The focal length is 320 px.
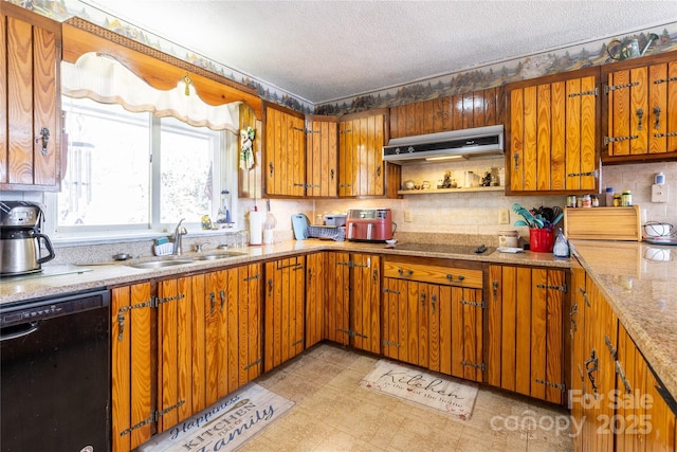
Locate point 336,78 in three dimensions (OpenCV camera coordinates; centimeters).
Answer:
(-2, -141, 306)

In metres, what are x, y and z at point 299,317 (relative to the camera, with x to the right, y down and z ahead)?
(-0.32, 0.76, 2.66)

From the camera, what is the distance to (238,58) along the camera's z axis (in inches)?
105

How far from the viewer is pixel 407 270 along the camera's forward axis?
248cm

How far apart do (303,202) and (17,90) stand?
2.47 metres

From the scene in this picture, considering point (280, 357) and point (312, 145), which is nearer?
point (280, 357)

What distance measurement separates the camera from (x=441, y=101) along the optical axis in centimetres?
265

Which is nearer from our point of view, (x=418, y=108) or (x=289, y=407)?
(x=289, y=407)

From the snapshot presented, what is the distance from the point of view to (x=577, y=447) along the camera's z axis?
1.49 m

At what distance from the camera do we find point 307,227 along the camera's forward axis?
3.57 metres

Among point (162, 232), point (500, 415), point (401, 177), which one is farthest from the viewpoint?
point (401, 177)

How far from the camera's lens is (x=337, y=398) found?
2.15 m

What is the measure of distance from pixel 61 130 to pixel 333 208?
2.43 meters

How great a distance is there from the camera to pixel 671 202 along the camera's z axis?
212 centimetres

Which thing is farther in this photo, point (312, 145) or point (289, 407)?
point (312, 145)

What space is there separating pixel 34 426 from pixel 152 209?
1433 mm

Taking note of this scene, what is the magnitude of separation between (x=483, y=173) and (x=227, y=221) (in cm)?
226

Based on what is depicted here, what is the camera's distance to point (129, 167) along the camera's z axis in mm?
2260

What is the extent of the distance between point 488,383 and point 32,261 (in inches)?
108

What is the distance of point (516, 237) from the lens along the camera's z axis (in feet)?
8.28

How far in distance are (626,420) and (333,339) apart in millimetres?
2331

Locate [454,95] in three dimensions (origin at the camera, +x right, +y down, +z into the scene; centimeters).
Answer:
(95, -106, 260)

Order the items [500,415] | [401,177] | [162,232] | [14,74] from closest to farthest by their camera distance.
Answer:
[14,74], [500,415], [162,232], [401,177]
